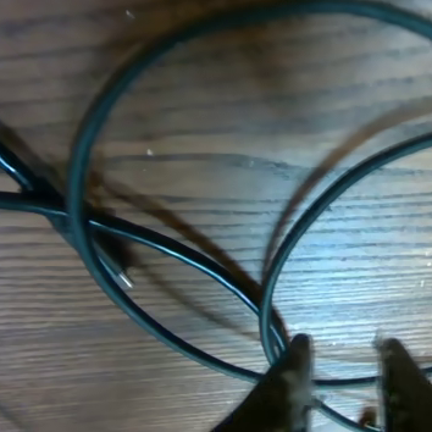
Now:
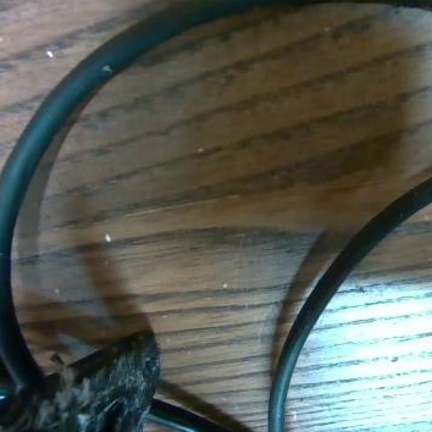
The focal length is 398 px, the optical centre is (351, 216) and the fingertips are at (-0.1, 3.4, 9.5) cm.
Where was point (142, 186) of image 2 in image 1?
[180, 119]
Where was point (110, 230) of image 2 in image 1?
[153, 146]
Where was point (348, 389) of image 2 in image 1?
[309, 278]
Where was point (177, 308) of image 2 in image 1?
[197, 208]
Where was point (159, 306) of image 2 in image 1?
[183, 206]
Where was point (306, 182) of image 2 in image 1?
[301, 131]
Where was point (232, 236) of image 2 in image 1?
[244, 161]
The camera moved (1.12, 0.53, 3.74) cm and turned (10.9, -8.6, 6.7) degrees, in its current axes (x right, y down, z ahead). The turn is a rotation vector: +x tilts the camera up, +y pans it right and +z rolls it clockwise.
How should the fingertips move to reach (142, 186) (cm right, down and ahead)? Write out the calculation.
In image 1: (180, 119)
Lens distortion: small
With the camera's turn undone = (180, 119) rotated by (-10.9, 8.6, -6.7) degrees = (245, 215)
Parallax in x = 245 - 142 = 103 px
Pixels from centre = 245 - 351 = -106 px
Depth = (focal length × move right - pixels from centre × move ahead) / parallax = (398 × 1.12 - (-106) × 3.74) / 103 = (445.76 - (-396.44)) / 103 = 842.2 / 103 = 8.2 cm
Right of the camera = (x - centre x) × depth / focal length = (142 - 351) × 8.2 / 398 = -4.3 cm
Down from the camera = (y - centre y) × depth / focal length = (186 - 216) × 8.2 / 398 = -0.6 cm
From the fingertips = (right, down, depth) - fingertips = (-4.3, -0.6, 8.2) - (-0.1, 3.4, 9.5) = (-4.2, -4.0, -1.3) cm
Between the fingers? no
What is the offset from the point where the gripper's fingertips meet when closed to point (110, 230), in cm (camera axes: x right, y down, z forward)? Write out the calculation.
In image 1: (153, 146)
Lens distortion: small
With the camera's turn undone = (153, 146) rotated by (-10.9, 8.6, -6.7) degrees = (222, 243)
Parallax in x = 222 - 110 = 112 px
Pixels from centre = 222 - 351 = -129 px
Depth = (focal length × move right - pixels from centre × move ahead) / parallax = (398 × 1.12 - (-129) × 3.74) / 112 = (445.76 - (-482.46)) / 112 = 928.22 / 112 = 8.3 cm
Right of the camera = (x - centre x) × depth / focal length = (110 - 351) × 8.3 / 398 = -5.0 cm
Down from the camera = (y - centre y) × depth / focal length = (230 - 216) × 8.3 / 398 = 0.3 cm
From the fingertips = (right, down, depth) - fingertips = (-5.0, 0.3, 8.3) - (-0.1, 3.4, 9.5) = (-4.9, -3.1, -1.2) cm
Between the fingers? no
